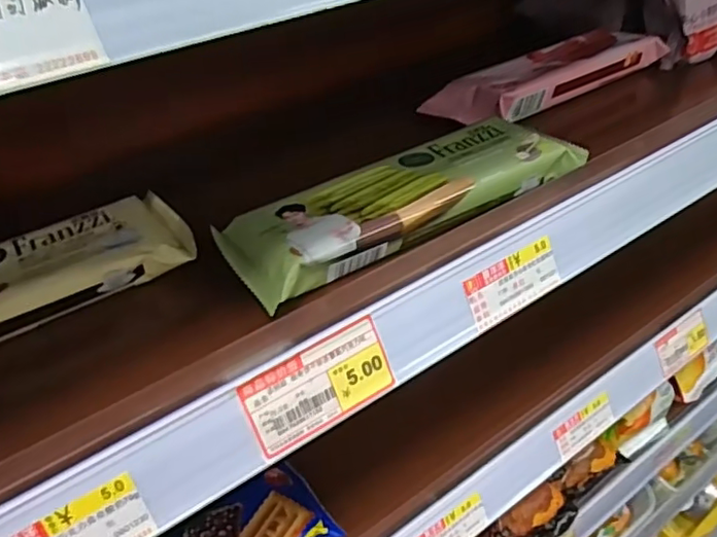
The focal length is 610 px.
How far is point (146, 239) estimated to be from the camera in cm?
31.9

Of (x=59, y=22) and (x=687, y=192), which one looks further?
(x=687, y=192)

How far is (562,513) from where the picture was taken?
0.56 metres

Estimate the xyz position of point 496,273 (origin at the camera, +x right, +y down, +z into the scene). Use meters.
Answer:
(0.073, 0.002, 0.320)

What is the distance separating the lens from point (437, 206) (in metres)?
0.31

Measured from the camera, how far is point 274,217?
314mm

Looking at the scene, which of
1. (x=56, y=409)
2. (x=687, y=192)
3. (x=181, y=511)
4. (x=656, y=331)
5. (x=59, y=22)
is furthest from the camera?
(x=656, y=331)

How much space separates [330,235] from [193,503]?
0.13 m

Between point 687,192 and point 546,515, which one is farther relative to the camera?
point 546,515

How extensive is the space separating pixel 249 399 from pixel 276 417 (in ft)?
0.05

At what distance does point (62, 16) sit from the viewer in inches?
6.30

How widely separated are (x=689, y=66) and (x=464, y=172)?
28.8cm

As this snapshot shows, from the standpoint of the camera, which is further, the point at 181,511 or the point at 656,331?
the point at 656,331

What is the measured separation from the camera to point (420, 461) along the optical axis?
47.2 cm

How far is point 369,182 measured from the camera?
0.33 meters

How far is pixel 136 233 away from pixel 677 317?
0.46 metres

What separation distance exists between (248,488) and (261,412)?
18.1 centimetres

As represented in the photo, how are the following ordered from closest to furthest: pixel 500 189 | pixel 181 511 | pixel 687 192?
pixel 181 511 < pixel 500 189 < pixel 687 192

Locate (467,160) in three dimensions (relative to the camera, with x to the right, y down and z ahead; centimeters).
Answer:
(6.1, -6.1, 34.0)

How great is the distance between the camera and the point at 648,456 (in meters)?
0.63

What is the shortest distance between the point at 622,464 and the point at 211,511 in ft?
1.36

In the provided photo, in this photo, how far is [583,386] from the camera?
48.6 cm

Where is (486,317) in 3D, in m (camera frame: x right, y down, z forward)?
(0.068, 0.026, 0.318)
